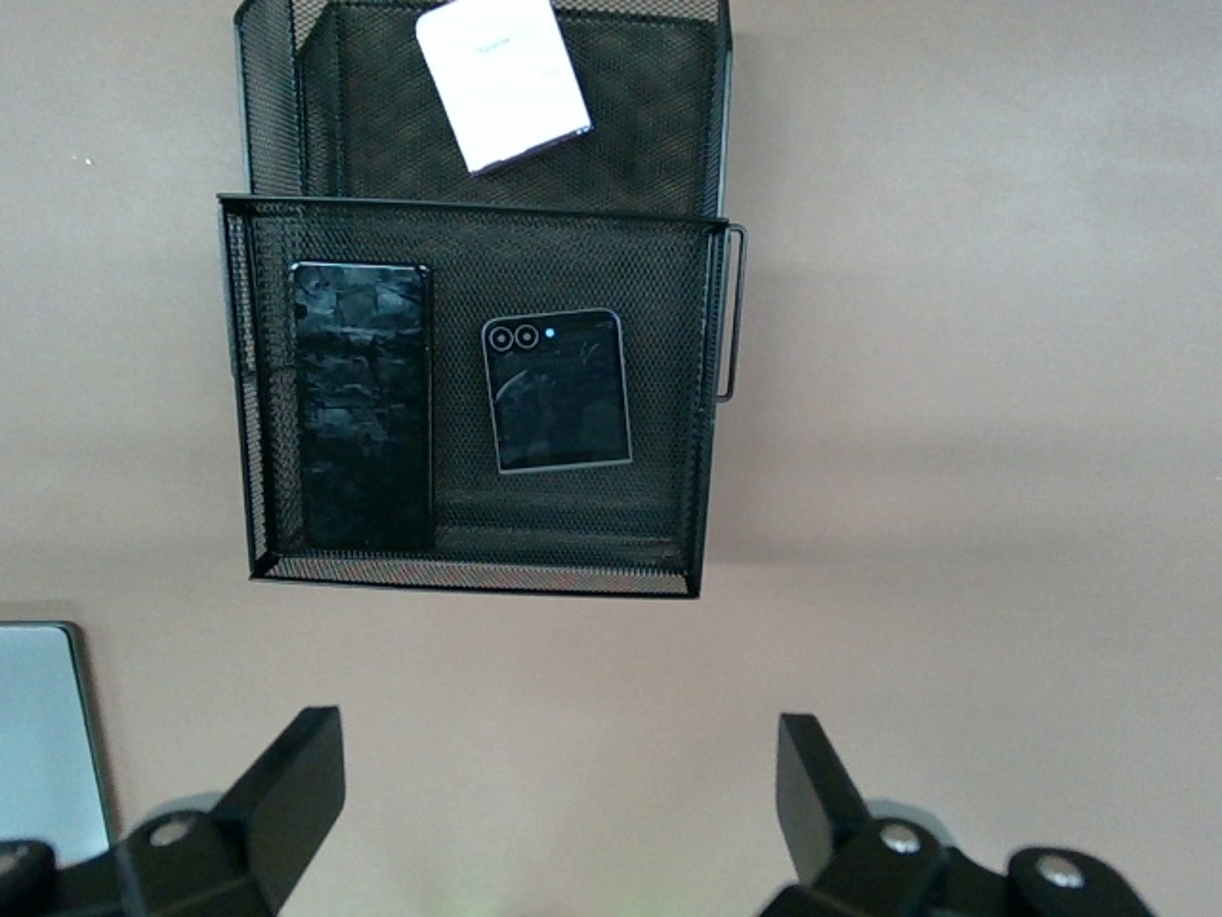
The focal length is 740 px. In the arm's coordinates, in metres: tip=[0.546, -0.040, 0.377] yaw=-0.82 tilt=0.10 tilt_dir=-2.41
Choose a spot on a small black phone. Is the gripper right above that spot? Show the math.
Small black phone: pixel (558, 396)
Where the gripper would land: (596, 433)
Gap right in the image ≈ -0.017 m
Gap up in the image ≈ 0.045 m
Image right, in the arm's axes = (cos(yaw), sin(yaw)) = (cos(-0.82), sin(-0.82)) = (0.682, -0.731)
Image up, in the arm's axes = (-sin(yaw), cos(yaw)) = (0.731, 0.682)
Move = gap right × image right + gap up × image up = -0.017 × (0.682, -0.731) + 0.045 × (0.731, 0.682) = (0.021, 0.043) m
New position = tip + move = (0.546, -0.040) + (0.021, 0.043) = (0.567, 0.003) m
Length of the move = √(0.021² + 0.043²) = 0.048 m
Lined up (within 0.02 m)? 0.048 ≥ 0.02, so no
